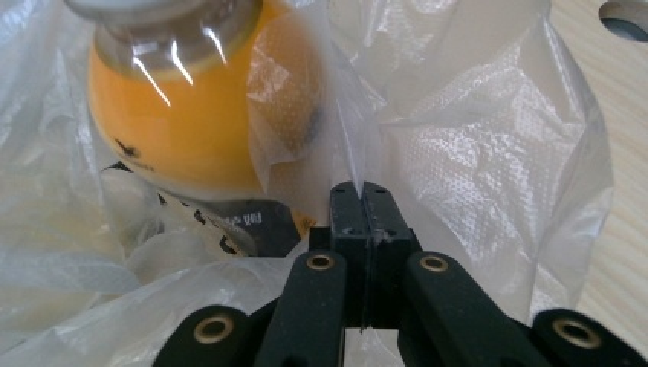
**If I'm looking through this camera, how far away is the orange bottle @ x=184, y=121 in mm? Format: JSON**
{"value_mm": 71}

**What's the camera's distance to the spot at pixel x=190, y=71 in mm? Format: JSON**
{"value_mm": 67}

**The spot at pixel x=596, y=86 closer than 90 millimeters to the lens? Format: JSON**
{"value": false}

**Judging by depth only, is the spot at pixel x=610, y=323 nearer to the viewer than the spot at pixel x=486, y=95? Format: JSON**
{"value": true}

